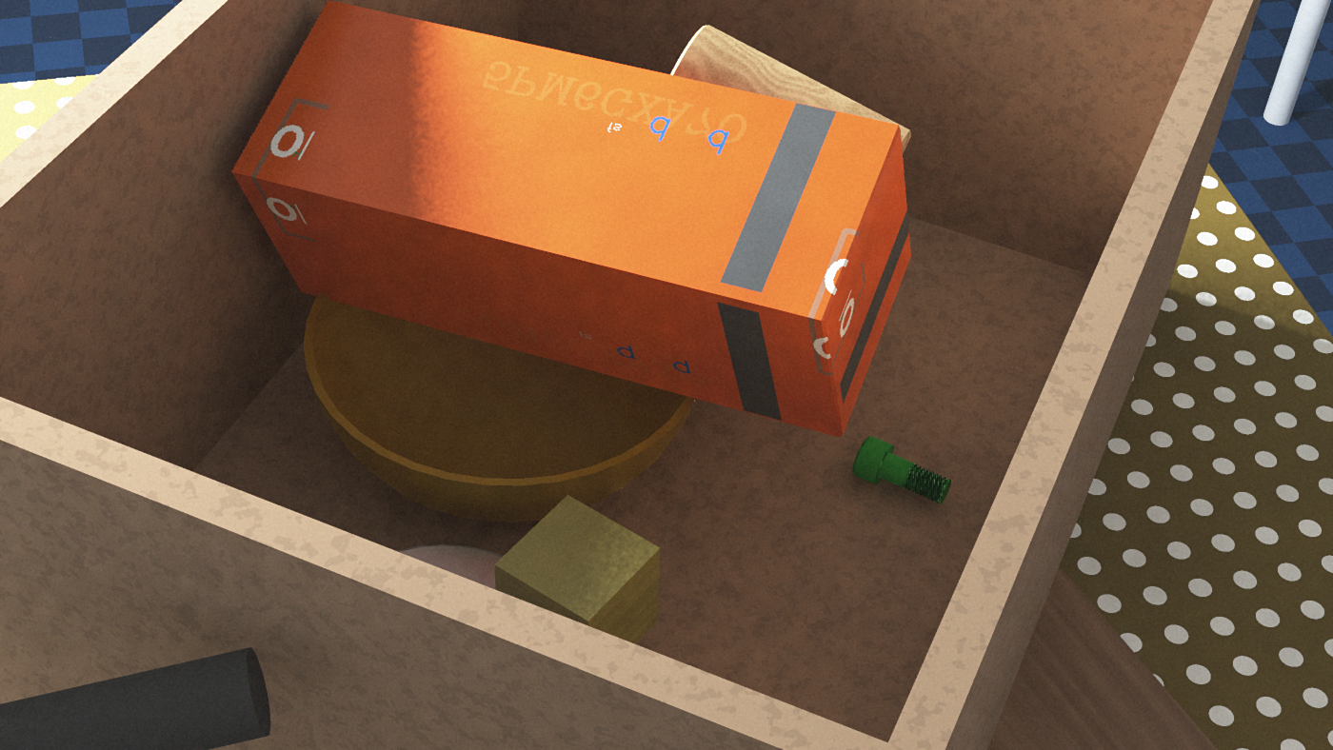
**Question:** If I'm looking through this camera, how far away is the bolt at [897, 470] (mm)? No need to be exact.
**Answer:** roughly 716 mm

**Question:** Figure out the depth difference between the spot at pixel [817, 31] and the closer block at [586, 571]
(in mm) No need to be exact.
**Answer:** roughly 200 mm

**Question:** What's the distance from my viewpoint to the box at [586, 211] (mm)? No need to be exact.
**Answer:** roughly 615 mm

**Question:** Along the viewing direction, how far away is the spot at pixel [854, 505] (mm)? No need to be exact.
**Answer:** roughly 718 mm

**Question:** Which has the lower depth value, the spot at pixel [1111, 391] or the spot at pixel [1106, 311]?
**Answer:** the spot at pixel [1106, 311]

